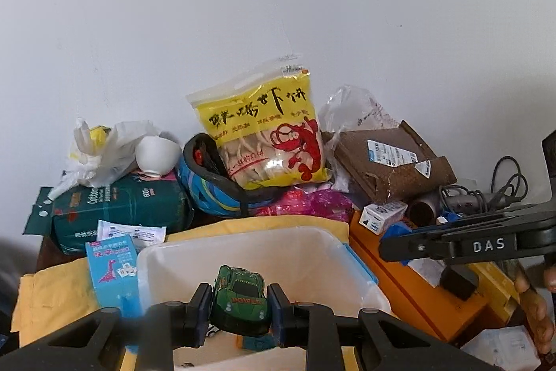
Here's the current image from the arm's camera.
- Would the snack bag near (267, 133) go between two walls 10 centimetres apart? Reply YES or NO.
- NO
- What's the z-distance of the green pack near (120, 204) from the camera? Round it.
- 51 centimetres
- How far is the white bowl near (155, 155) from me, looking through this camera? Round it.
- 56 centimetres
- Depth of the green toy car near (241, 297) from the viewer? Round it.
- 13 centimetres
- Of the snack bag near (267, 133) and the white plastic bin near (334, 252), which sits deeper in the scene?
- the snack bag
